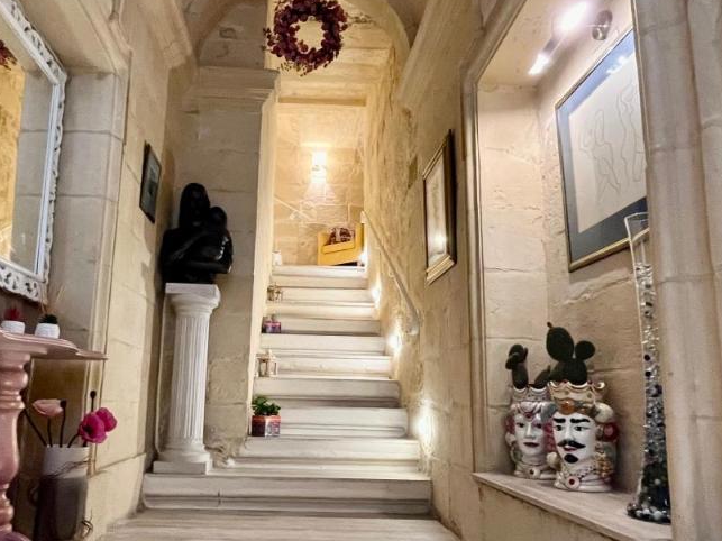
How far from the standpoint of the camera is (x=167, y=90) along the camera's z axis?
311 cm

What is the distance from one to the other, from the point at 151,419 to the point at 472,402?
71.3 inches

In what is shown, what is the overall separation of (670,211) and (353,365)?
10.7 ft

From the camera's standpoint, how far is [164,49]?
2.94 metres

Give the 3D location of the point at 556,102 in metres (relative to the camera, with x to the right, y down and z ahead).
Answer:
(0.77, -0.67, 2.30)

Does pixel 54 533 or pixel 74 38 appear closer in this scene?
pixel 54 533

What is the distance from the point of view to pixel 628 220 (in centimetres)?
157

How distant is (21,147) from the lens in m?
1.99

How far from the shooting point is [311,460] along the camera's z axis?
9.95 ft

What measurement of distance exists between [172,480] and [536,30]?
8.69 feet

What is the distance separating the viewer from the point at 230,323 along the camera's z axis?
337cm

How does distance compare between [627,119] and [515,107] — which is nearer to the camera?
[627,119]

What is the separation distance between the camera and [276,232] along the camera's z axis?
7.69 meters

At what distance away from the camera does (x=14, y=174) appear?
2.15m

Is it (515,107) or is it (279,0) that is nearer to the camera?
(515,107)

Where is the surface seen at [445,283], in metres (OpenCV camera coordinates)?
(0.40, 0.08, 2.72)

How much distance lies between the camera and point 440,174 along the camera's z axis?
110 inches

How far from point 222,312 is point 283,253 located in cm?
429

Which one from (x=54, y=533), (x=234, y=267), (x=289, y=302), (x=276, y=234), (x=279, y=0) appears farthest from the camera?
(x=276, y=234)

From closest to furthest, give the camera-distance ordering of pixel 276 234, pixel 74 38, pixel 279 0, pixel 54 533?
1. pixel 54 533
2. pixel 74 38
3. pixel 279 0
4. pixel 276 234

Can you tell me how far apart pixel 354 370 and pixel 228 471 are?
162cm

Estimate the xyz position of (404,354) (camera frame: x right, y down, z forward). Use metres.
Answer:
(0.28, 0.62, 3.71)

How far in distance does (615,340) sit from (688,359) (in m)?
0.83
